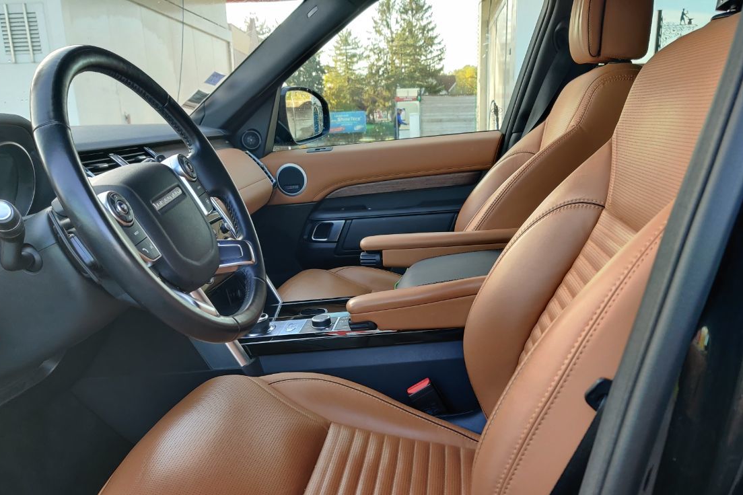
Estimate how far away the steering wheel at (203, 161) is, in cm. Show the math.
Endpoints: (52, 52), (241, 337)
Real size: about 41.4 cm
Size in pixels = sqrt((241 - 52)^2 + (337 - 52)^2) = 342 px
Focal length: about 670 px
Distance from the camera = focal length * real size / size in pixels = 670 * 41.4 / 342 = 81.1 cm
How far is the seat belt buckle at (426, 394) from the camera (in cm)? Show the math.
Endpoints: (419, 380), (439, 415)
Real size: about 6.8 cm
Size in pixels = sqrt((439 - 419)^2 + (415 - 380)^2) = 40 px
Distance from the camera = focal length * real size / size in pixels = 670 * 6.8 / 40 = 113.9 cm
